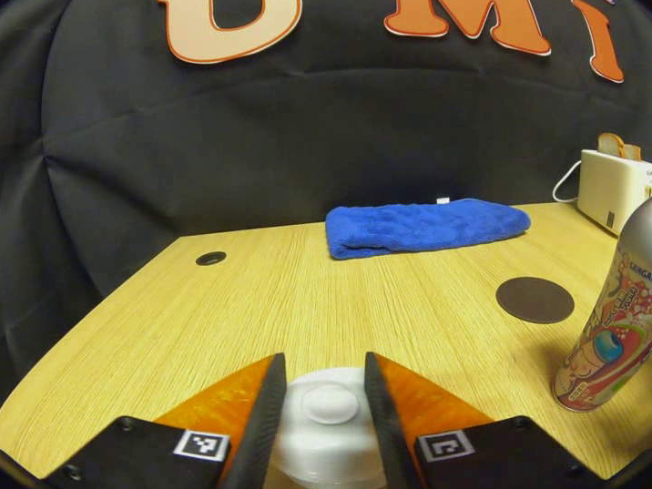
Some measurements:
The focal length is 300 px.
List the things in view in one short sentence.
There is a wooden table, a blue towel, a dark round coaster, a colorful can, a toaster with bread, a white object with a round knob, a black cloth backdrop with letters and gripper fingers.
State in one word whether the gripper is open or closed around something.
Closed
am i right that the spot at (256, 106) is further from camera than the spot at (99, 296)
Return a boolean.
False
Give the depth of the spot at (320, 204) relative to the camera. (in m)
0.550 m.
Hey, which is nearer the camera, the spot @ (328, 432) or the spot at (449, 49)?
The spot @ (328, 432).
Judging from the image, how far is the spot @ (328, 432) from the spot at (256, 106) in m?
0.524 m.
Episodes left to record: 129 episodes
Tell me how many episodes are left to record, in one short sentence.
There are 129 episodes left to record.
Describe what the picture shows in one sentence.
A gripper with orange and black fingers holds a white object with a round knob over a light wooden table, in front of a black cloth backdrop.
